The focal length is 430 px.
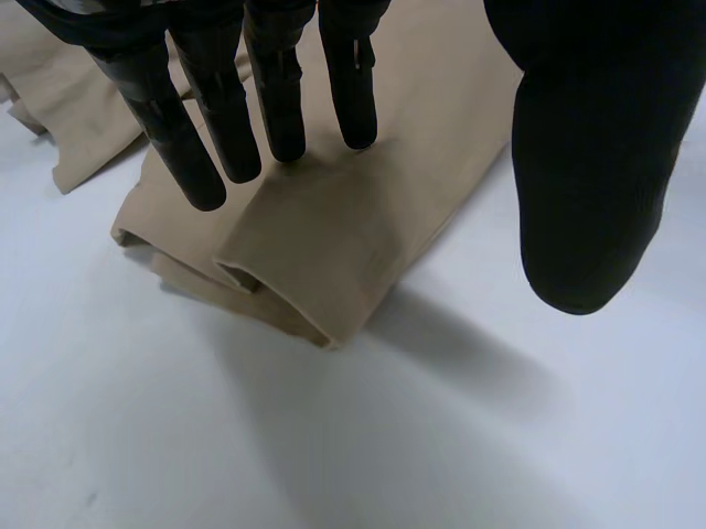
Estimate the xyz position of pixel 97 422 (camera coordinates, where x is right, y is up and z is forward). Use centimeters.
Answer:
(-10.2, -6.2, 17.1)

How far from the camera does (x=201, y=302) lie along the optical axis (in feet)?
0.64

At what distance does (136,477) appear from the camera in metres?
0.16

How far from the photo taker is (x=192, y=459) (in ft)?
0.51

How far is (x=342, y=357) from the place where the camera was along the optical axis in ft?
0.56

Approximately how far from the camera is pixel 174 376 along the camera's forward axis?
0.18m

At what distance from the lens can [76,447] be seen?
0.17m

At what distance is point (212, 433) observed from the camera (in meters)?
0.16

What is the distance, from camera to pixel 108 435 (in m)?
0.17

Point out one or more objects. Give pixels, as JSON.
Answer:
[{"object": "hem", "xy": [276, 292]}]
